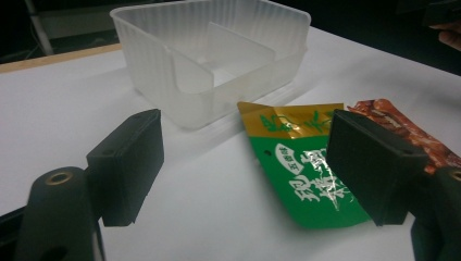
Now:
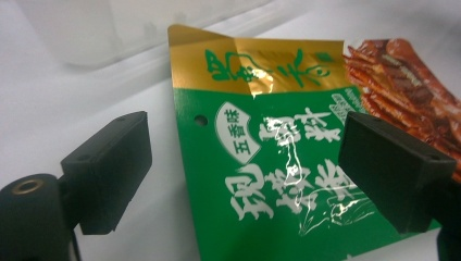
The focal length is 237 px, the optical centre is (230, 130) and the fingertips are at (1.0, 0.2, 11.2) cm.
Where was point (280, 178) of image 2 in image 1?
[319, 182]
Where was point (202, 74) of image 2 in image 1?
[261, 128]
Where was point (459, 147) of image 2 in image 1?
[431, 162]
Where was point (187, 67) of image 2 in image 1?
[253, 125]
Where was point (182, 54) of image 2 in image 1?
[249, 118]
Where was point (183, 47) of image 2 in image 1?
[248, 114]
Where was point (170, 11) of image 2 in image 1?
[236, 94]
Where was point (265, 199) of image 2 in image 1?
[313, 192]
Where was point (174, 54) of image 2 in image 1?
[245, 118]
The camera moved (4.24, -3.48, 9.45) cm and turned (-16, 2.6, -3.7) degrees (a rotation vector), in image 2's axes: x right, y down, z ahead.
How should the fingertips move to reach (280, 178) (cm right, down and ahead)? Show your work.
Match in image 1: (319, 182)
Lens distortion: small
Without the rotation = (319, 182) rotated by (16, -2.6, 3.7) degrees = (304, 120)
Shift in y = 120 − 178 = -58 px
Pixels from centre = 120 − 130 = -10 px
Depth = (focal length × move down − pixels from centre × move ahead) / shift = (237 × (-3.48) − (-10) × 9.45) / (-58) = (-824.76 − (-94.5)) / (-58) = -730.26 / (-58) = 12.6 cm
Right of the camera = (x − centre x) × depth / focal length = (280 − 230) × 12.6 / 237 = 2.7 cm
Down from the camera = (y − centre y) × depth / focal length = (178 − 130) × 12.6 / 237 = 2.6 cm
Offset = (right, down, depth) − fingertips = (2.7, 2.6, 12.6) − (1.0, 0.2, 11.2) = (1.7, 2.4, 1.4) cm
Between the fingers? no
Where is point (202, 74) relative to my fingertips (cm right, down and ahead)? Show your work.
Match in image 1: (261, 128)
Lens distortion: small
Without the rotation = (261, 128) rotated by (16, -2.6, 3.7) degrees = (253, 62)
Shift in x = 253 − 202 = 51 px
Pixels from centre = 253 − 230 = 23 px
Depth = (focal length × move right − pixels from centre × move ahead) / shift = (237 × 4.24 − 23 × 9.45) / 51 = (1004.88 − 217.35) / 51 = 787.53 / 51 = 15.4 cm
Right of the camera = (x − centre x) × depth / focal length = (202 − 230) × 15.4 / 237 = -1.8 cm
Down from the camera = (y − centre y) × depth / focal length = (74 − 130) × 15.4 / 237 = -3.6 cm
Offset = (right, down, depth) − fingertips = (-1.8, -3.6, 15.4) − (1.0, 0.2, 11.2) = (-2.8, -3.8, 4.2) cm
Between the fingers? no
